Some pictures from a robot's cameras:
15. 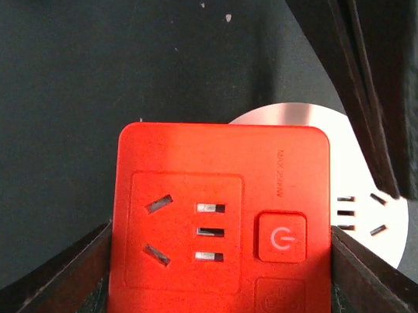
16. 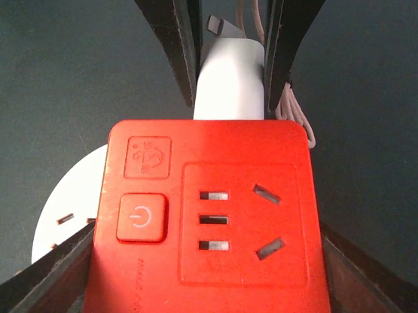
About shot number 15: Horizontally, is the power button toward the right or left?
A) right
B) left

A)

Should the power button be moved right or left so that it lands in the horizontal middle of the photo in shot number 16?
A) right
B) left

A)

